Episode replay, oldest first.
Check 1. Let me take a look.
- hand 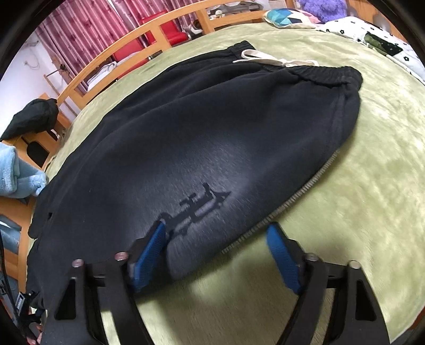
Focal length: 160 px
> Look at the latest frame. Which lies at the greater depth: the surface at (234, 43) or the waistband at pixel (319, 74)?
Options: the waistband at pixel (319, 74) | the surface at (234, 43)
the surface at (234, 43)
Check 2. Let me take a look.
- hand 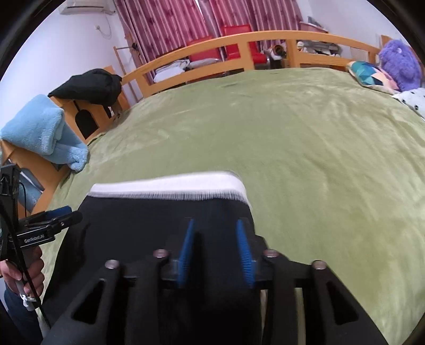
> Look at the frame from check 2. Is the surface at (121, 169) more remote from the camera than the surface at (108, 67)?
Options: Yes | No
No
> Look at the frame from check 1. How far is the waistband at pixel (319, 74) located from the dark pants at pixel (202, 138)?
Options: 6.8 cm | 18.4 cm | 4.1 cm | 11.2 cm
18.4 cm
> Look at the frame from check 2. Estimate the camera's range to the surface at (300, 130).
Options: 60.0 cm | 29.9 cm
29.9 cm
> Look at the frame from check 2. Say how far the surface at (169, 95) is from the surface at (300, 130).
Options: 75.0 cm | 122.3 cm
75.0 cm
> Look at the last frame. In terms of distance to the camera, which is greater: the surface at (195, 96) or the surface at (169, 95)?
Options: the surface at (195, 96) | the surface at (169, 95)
the surface at (169, 95)
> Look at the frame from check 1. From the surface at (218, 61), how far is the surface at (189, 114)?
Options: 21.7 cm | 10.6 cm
21.7 cm
